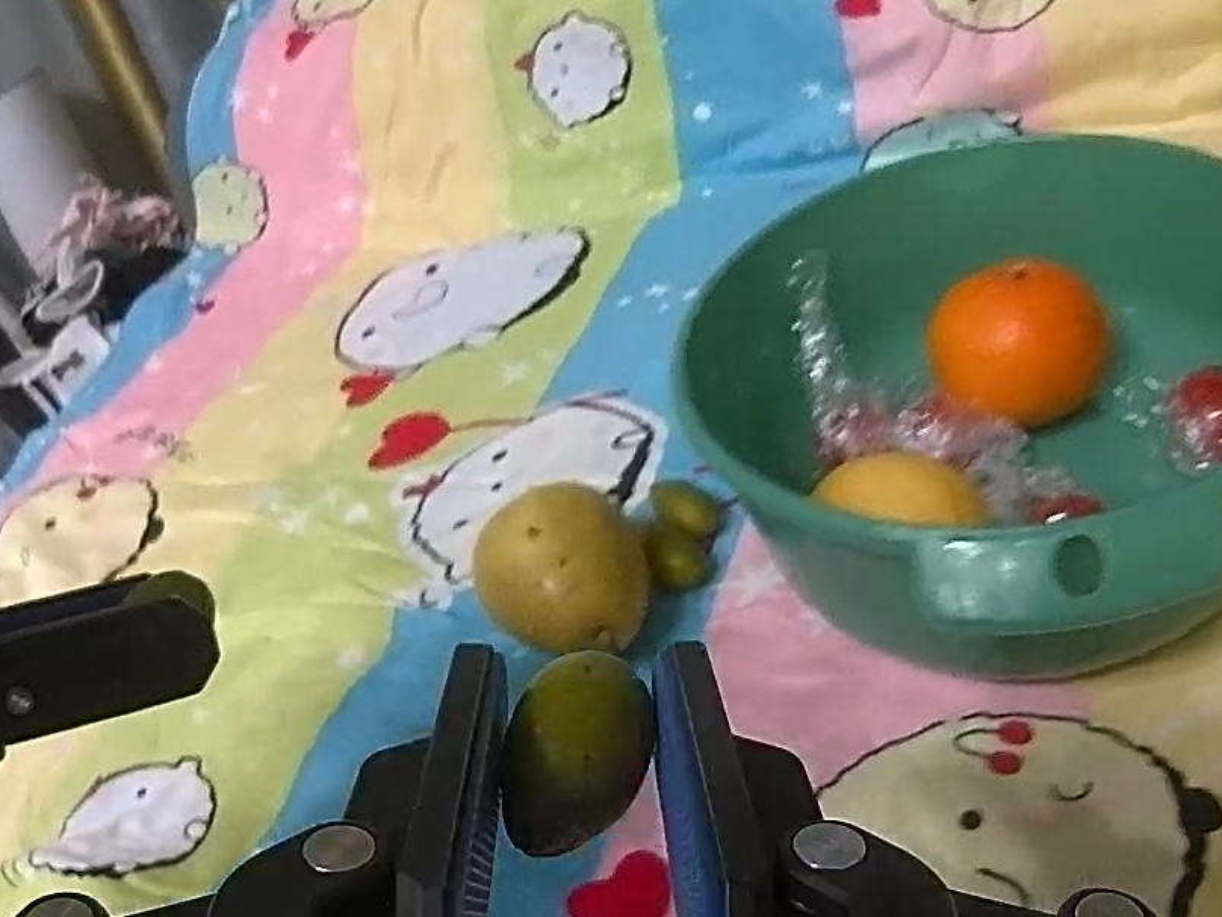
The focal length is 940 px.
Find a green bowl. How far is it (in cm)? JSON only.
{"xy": [1200, 259], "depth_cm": 26.8}
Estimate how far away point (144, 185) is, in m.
1.283
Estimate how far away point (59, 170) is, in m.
1.144
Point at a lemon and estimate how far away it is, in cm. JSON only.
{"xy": [914, 491], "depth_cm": 23.8}
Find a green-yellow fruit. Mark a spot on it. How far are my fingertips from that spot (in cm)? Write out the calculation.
Where the fingertips would meet: pixel (582, 687), depth ≈ 12.9 cm
Green-yellow fruit: pixel (561, 572), depth ≈ 27.3 cm
Forward = object depth - fingertip depth = 27.3 - 12.9 = 14.4 cm
Right of the fingertips ≈ -0.5 cm
Down from the fingertips ≈ 0.6 cm
Total distance = √(forward² + right² + down²) = √(14.4² + (-0.5)² + 0.6²) = 14.4 cm
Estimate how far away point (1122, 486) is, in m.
0.260
